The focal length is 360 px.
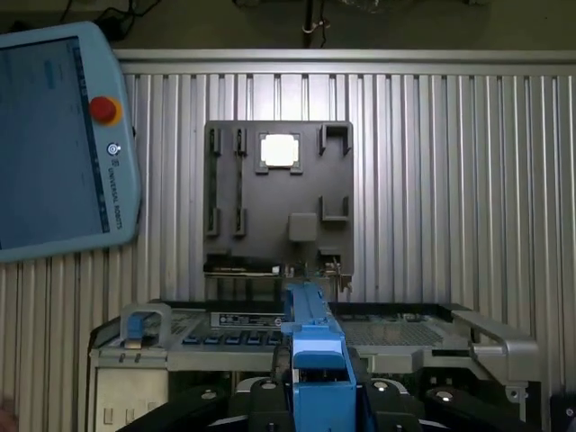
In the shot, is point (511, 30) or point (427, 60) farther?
point (511, 30)

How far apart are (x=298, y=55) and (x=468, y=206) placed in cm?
32.1

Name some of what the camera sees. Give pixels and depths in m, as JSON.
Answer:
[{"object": "teach pendant", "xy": [54, 135], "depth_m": 0.462}, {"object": "disk", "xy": [315, 355], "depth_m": 0.108}]

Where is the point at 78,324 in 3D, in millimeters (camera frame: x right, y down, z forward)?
(-291, 146, 490)

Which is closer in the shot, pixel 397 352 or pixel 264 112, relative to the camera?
pixel 397 352

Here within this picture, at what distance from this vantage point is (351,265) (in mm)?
484

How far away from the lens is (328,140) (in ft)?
1.601

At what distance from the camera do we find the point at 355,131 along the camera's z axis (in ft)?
1.633

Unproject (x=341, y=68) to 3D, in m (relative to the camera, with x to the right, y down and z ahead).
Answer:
(0.077, -0.216, 0.503)

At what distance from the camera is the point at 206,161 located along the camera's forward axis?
0.472 metres

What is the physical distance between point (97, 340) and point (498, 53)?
0.620 m

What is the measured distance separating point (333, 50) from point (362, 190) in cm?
20.5

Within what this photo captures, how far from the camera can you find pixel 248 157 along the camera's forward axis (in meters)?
0.486

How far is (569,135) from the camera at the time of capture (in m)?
0.502

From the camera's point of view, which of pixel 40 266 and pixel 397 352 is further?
pixel 40 266

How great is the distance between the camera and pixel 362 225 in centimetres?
49.2

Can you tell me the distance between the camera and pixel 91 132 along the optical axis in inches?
18.05

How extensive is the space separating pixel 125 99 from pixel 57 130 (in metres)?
0.101
